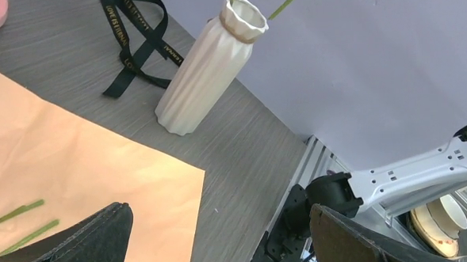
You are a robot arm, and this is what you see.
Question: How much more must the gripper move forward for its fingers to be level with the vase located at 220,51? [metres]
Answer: 0.319m

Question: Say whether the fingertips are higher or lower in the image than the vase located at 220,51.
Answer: lower

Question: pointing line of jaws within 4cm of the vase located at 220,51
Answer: no

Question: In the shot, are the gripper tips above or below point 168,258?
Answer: above

